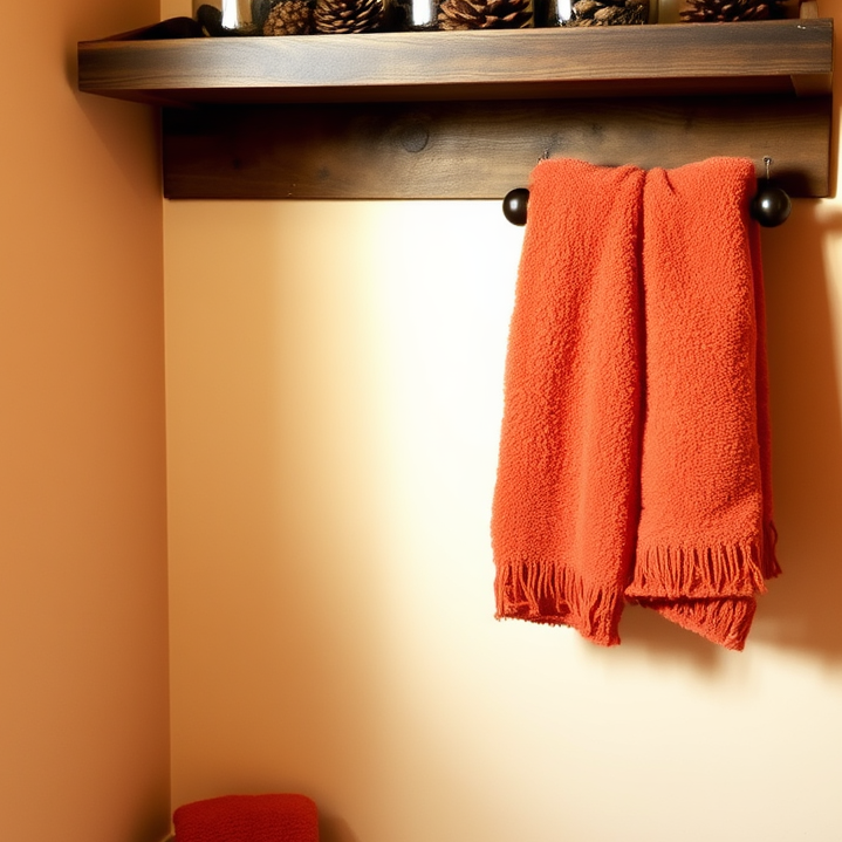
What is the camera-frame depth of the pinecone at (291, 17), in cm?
129.1
